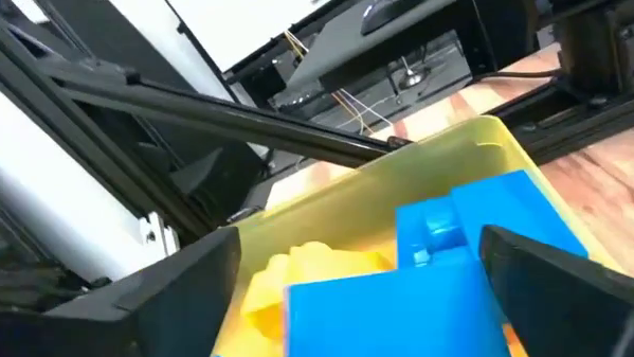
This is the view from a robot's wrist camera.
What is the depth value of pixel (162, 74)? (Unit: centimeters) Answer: 251.4
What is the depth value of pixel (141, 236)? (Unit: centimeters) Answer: 31.7
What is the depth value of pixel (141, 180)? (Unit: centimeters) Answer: 28.3
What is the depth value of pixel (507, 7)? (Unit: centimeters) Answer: 55.5
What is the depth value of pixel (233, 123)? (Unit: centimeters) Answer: 24.8
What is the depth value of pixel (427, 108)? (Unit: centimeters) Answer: 41.4
